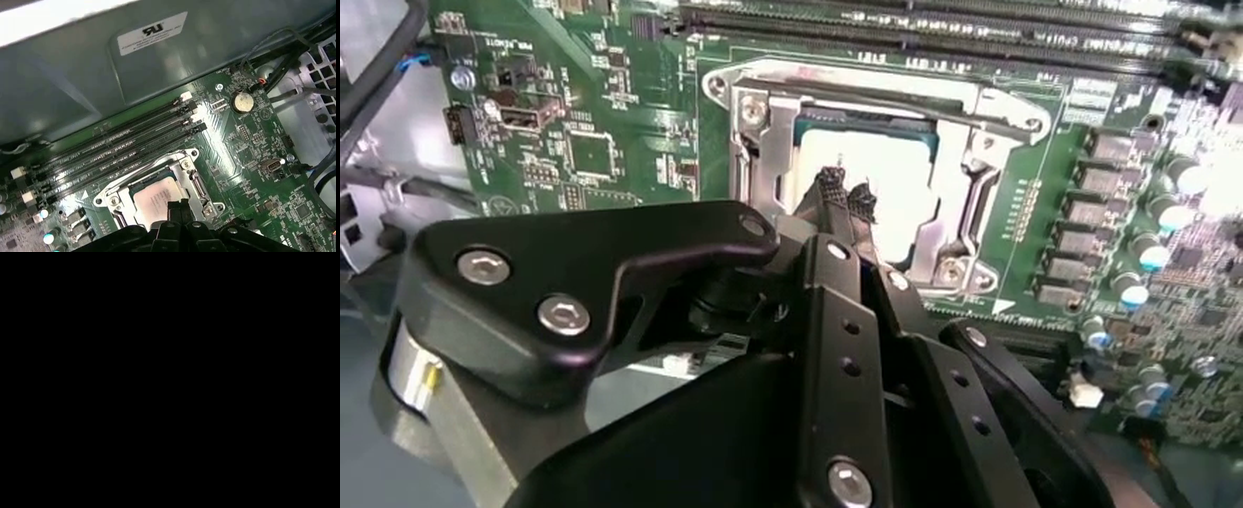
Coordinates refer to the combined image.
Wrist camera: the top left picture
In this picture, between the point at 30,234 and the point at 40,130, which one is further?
the point at 30,234

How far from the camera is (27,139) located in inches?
6.12

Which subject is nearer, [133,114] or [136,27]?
[136,27]

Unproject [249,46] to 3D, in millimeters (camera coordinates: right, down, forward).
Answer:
(73, -72, 183)

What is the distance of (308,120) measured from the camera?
232 mm

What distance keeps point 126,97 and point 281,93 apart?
0.18m

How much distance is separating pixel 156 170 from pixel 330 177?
0.18 metres

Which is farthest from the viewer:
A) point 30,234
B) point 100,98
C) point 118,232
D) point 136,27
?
point 30,234

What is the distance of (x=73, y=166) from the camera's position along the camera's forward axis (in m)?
0.18

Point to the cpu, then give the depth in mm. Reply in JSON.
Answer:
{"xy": [155, 197], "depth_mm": 178}

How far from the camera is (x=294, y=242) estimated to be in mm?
199

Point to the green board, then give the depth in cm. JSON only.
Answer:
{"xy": [246, 148], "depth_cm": 20.3}

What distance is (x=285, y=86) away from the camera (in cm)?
23.6

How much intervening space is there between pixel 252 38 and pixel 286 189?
0.15m

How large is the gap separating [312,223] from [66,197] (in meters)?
0.23

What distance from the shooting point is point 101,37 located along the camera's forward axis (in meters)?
0.07

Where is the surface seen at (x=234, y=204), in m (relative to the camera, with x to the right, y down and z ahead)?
(0.064, 0.072, 0.195)

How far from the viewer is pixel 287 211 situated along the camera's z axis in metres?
0.20

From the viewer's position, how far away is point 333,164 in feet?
0.75
